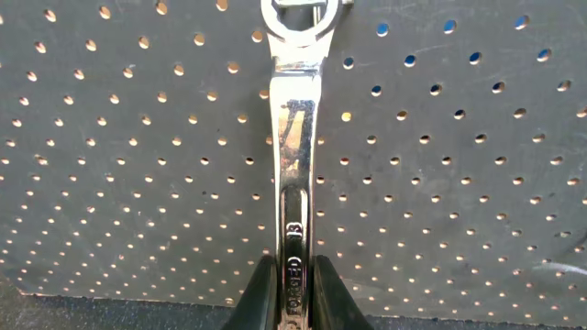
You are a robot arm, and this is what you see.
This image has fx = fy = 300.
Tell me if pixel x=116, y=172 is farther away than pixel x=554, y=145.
Yes.

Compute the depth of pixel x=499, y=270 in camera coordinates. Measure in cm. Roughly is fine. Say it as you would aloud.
Twenty centimetres.

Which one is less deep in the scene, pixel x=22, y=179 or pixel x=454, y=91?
Pixel x=454, y=91.

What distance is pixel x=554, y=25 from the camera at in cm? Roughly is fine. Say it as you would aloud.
Eleven centimetres.

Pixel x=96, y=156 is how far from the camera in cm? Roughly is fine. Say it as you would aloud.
Eighteen centimetres.

